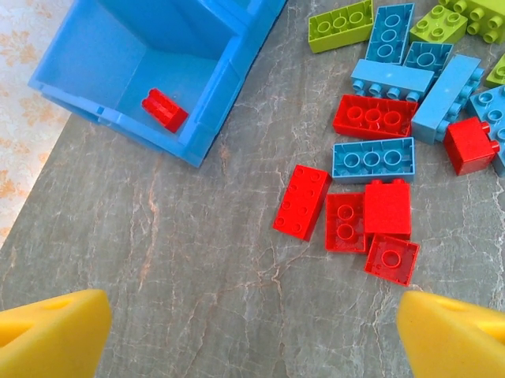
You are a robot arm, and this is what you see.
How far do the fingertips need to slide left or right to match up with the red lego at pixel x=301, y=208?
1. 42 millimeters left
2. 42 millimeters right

2.

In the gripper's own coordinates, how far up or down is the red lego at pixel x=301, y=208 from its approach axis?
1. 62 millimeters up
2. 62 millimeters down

2.

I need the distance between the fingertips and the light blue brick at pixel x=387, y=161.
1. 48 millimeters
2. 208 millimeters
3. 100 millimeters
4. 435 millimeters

2.

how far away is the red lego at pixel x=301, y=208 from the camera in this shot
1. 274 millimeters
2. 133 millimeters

1.

